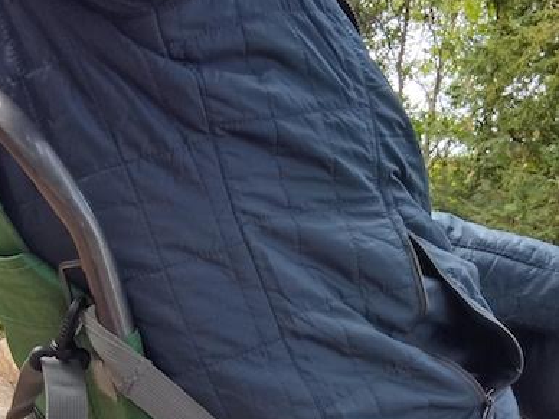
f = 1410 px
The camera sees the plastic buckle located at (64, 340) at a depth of 35.4 inches.
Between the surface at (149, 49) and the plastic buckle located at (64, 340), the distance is 7.7 inches.
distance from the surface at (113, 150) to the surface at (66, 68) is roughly 2.2 inches
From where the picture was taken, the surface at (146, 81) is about 33.1 inches away.
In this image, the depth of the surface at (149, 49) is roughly 32.7 inches.
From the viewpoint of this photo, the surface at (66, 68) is 33.5 inches away.
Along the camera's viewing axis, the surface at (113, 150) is 34.0 inches out.
